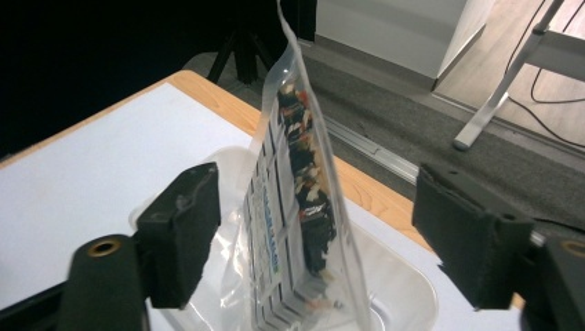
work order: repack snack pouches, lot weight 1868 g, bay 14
Question: I'm trying to figure out if the spot at pixel [518, 279] or the tray at pixel [407, 290] is closer to the camera. Which?
Answer: spot at pixel [518, 279]

Question: Guess how far the spot at pixel [155, 42] is from the lens. Report lengths in centimeters. Number only.
Answer: 129.4

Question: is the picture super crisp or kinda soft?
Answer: kinda soft and grainy

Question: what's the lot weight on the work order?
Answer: 1868 g

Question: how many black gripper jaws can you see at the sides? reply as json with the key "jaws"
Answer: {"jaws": 2}

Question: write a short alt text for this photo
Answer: clear plastic bag standing in a white tray between gripper jaws

Question: Report the depth value at the spot at pixel [246, 82]. Report lengths in centimeters. Number only.
Answer: 160.5

